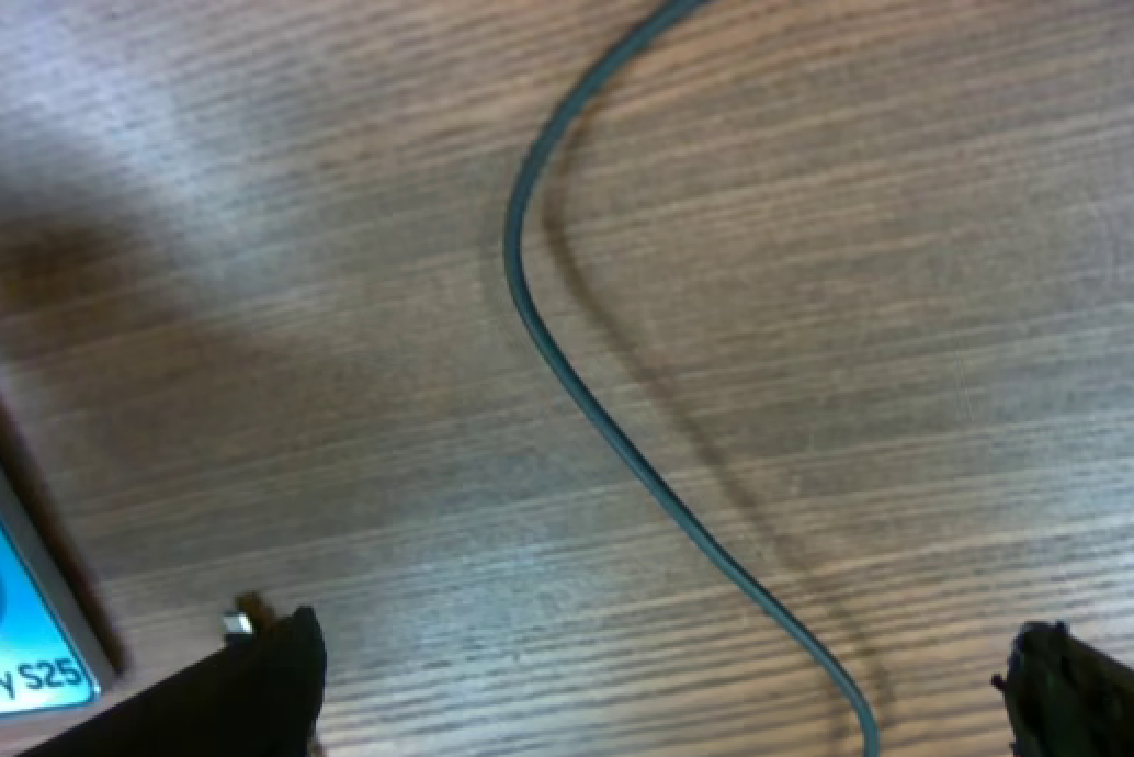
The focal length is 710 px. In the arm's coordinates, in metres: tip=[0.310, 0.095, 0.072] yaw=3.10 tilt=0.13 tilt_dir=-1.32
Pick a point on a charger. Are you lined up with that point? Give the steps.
Charger: at (630, 448)
Going straight down, the gripper lands at: (681, 433)
Error right in the picture ≈ -0.011 m
Error up in the picture ≈ 0.002 m
Picture right, in the arm's axes = (cos(yaw), sin(yaw)) = (cos(3.10), sin(3.10)) = (-0.999, 0.042)
Picture up, in the arm's axes = (-sin(yaw), cos(yaw)) = (-0.042, -0.999)
Move = error right × picture right + error up × picture up = -0.011 × (-0.999, 0.042) + 0.002 × (-0.042, -0.999) = (0.011, -0.002) m
Goal = tip + move = (0.310, 0.095) + (0.011, -0.002) = (0.321, 0.093) m
Length of the move = √(0.011² + (-0.002)²) = 0.011 m
Lined up (within 0.02 m)? 0.011 < 0.02, so yes
